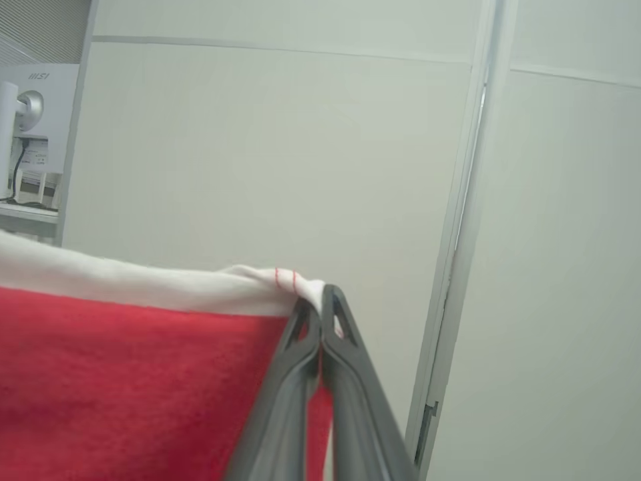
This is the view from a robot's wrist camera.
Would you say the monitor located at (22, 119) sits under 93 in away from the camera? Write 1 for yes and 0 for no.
1

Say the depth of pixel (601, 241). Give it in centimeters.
64.4

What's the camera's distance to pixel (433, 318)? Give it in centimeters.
69.9

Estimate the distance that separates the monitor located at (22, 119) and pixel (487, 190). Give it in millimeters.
1379

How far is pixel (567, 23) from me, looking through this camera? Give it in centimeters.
66.2

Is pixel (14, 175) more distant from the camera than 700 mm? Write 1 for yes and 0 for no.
1

